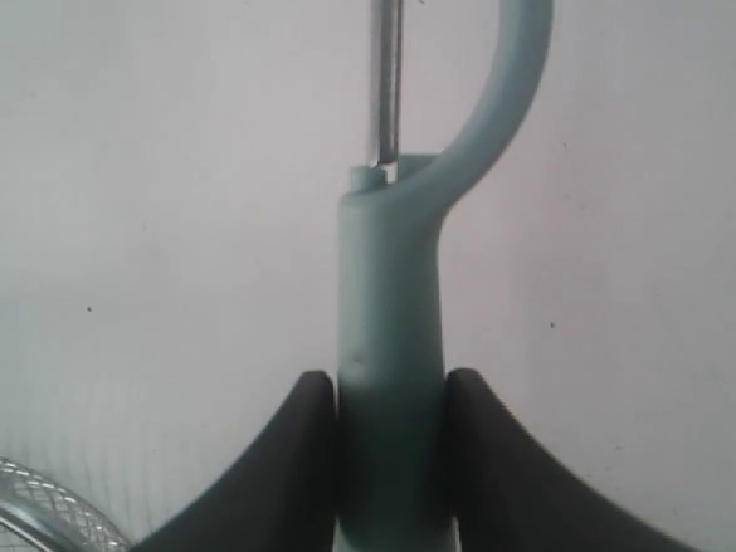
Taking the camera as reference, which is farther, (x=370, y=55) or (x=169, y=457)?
(x=169, y=457)

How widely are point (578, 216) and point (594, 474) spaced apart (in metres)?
0.083

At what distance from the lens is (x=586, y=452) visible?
0.652ft

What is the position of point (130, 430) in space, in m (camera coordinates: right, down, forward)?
(-0.078, 0.050, 0.208)

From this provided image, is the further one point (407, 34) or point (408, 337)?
point (407, 34)

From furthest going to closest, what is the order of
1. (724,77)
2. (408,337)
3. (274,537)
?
(724,77)
(408,337)
(274,537)

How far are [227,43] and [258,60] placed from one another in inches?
0.40

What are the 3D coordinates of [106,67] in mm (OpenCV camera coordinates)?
(-77, -61, 183)

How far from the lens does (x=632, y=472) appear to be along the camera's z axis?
7.84 inches

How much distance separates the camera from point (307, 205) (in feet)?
0.615

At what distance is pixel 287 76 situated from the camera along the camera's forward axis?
180 millimetres

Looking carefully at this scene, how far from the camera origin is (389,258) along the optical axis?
0.344 ft

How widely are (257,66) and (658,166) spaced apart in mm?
120

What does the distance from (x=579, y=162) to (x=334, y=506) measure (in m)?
0.121

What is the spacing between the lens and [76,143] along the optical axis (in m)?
0.188

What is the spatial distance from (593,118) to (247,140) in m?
0.101

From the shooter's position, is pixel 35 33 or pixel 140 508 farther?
pixel 140 508

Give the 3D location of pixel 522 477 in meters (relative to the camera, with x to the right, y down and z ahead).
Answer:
(0.020, 0.026, 0.080)

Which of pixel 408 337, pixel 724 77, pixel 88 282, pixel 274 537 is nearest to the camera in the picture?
pixel 274 537

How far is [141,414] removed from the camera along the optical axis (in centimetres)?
20.6

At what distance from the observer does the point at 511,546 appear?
0.066m

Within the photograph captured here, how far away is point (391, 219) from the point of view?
4.13 inches

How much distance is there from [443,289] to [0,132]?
0.142 metres
